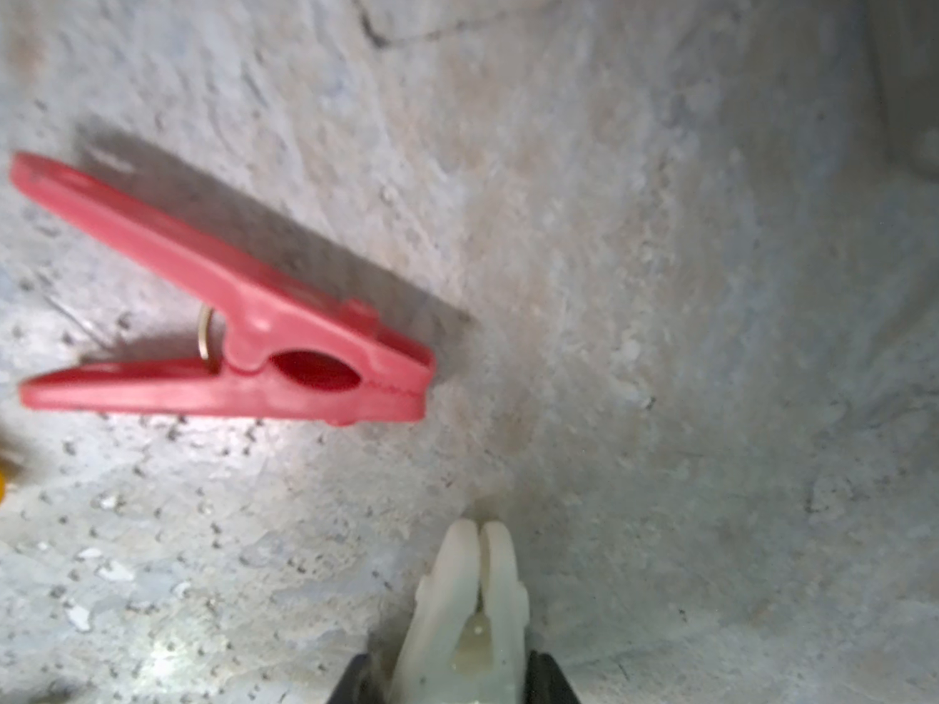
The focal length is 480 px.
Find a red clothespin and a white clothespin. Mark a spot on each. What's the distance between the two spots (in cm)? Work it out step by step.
Red clothespin: at (313, 361), depth ≈ 6.9 cm
White clothespin: at (461, 660), depth ≈ 8.8 cm
Difference across the image ≈ 5.4 cm
Depth difference = 8.8 - 6.9 = 1.9 cm
Distance = sqrt(difference across the image^2 + depth difference^2) = sqrt(5.4^2 + 1.9^2) = 5.7 cm
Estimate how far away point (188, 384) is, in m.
0.068
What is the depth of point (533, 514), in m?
0.090
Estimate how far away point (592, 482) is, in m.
0.088
